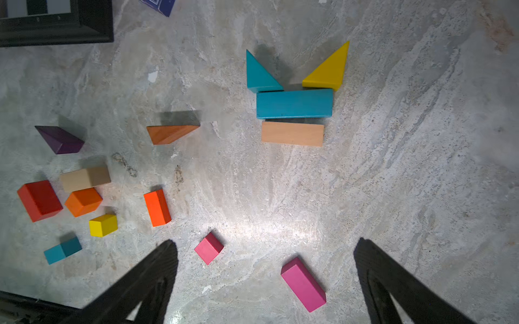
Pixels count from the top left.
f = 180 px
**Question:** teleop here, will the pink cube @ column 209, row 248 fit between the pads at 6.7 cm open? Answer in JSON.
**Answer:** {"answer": true}

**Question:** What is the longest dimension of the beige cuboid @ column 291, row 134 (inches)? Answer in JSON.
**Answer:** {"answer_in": 2.9}

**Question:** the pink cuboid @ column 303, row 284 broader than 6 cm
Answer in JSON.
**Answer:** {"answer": false}

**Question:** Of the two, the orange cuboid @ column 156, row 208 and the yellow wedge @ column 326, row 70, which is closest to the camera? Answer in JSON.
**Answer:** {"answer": "yellow wedge"}

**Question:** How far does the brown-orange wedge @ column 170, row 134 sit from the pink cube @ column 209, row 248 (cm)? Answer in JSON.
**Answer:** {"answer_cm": 15.9}

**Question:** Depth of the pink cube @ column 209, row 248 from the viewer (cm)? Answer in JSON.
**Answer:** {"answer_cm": 26.1}

